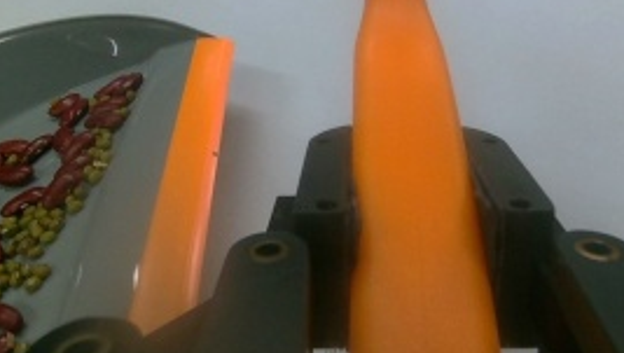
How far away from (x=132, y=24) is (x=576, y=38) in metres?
0.23

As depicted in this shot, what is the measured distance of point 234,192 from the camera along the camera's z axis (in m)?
0.22

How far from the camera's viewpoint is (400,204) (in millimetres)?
87

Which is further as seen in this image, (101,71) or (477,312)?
(101,71)

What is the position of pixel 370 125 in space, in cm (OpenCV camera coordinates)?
(1.2, -1.1, 10.5)

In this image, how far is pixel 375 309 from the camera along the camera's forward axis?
3.02 inches

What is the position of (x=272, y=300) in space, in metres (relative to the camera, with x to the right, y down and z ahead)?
(-0.005, 0.015, 0.063)

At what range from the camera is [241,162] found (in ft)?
0.76

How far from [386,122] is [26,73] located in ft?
0.69

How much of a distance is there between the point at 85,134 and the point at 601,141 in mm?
218

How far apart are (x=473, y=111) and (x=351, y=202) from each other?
6.56 inches

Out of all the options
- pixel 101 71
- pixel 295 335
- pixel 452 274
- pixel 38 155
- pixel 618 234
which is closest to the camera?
pixel 295 335

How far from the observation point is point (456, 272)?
0.256ft

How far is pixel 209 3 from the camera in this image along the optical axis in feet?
1.12

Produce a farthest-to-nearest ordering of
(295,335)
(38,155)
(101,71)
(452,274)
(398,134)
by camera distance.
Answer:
(101,71) > (38,155) > (398,134) > (452,274) > (295,335)

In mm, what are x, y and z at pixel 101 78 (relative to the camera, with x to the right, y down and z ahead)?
(-101, -48, 253)

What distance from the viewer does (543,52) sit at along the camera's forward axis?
0.25m

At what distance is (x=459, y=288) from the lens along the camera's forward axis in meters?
0.08

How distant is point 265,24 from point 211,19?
0.04 meters

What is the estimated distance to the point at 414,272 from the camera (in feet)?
0.26

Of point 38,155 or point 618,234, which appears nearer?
point 618,234

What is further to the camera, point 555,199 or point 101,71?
point 101,71

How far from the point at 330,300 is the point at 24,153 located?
18.0cm
